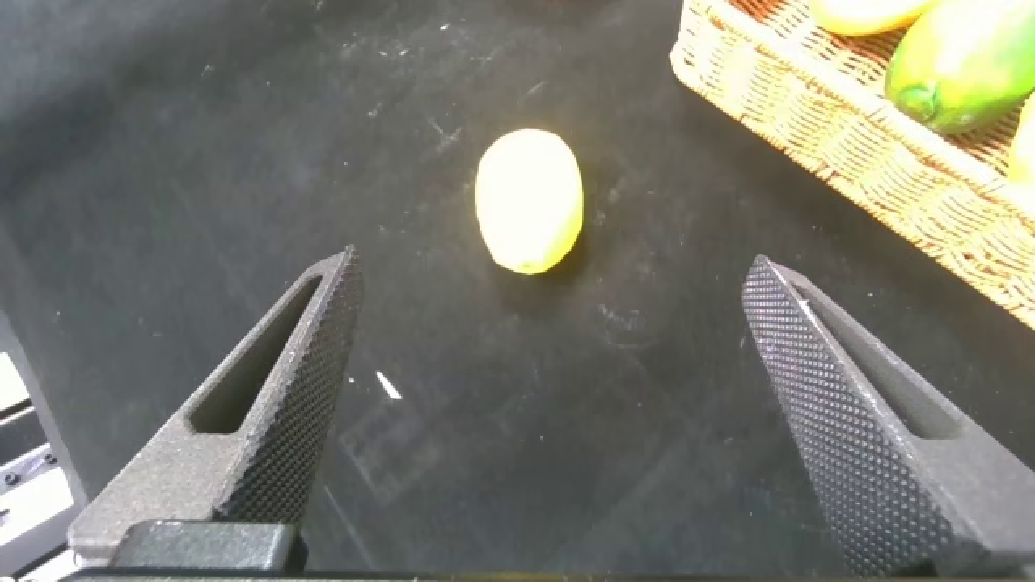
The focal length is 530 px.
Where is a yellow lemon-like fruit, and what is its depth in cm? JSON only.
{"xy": [529, 180], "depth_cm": 28.5}
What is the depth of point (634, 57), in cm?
35.0
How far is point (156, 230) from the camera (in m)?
0.385
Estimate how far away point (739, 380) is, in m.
0.277
